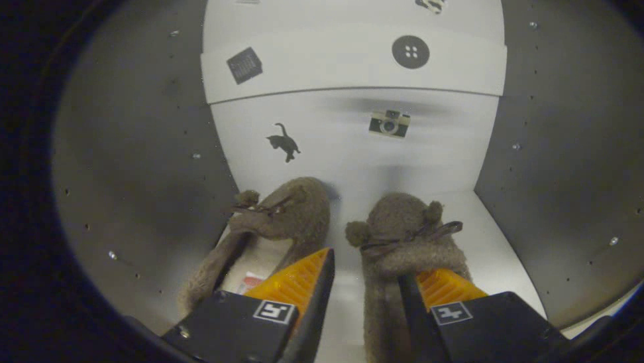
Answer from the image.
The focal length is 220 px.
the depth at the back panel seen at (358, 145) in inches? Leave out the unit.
9
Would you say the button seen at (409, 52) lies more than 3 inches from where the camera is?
Yes.
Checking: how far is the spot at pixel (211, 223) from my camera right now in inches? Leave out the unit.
9
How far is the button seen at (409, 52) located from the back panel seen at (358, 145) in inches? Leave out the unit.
5
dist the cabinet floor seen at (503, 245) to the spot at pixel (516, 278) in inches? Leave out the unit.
2
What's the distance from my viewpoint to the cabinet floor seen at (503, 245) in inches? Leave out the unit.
7
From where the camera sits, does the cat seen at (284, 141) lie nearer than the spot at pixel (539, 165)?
No.
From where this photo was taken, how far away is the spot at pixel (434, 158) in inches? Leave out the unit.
9
